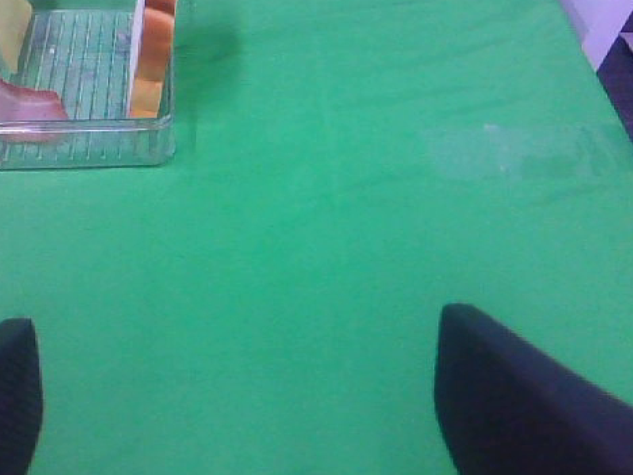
Need the left-right offset of the bacon strip @ (3, 102) wrt the fingertips.
149 millimeters left
How deep is the bacon strip @ (3, 102) relative to the fingertips, in the gripper's pointing direction?
361 millimeters
